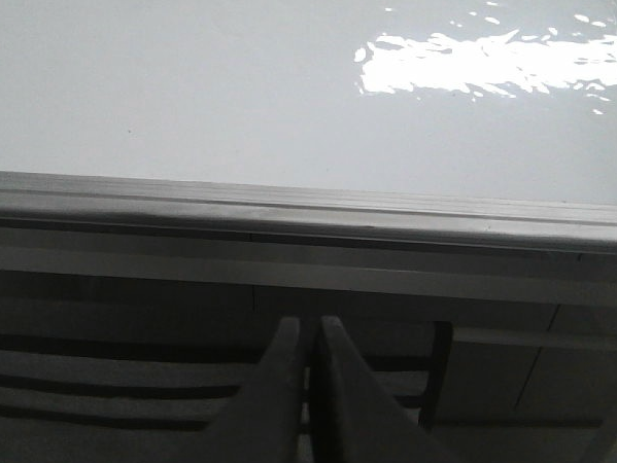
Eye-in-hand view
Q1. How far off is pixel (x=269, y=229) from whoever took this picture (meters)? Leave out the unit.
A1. 0.242

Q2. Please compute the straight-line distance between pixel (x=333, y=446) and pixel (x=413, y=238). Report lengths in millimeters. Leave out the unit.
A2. 173

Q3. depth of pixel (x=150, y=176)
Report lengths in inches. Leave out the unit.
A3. 9.8

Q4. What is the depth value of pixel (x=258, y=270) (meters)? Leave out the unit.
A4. 0.267

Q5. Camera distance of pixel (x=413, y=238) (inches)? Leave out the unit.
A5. 9.4

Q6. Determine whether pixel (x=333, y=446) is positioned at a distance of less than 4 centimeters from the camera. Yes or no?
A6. No.

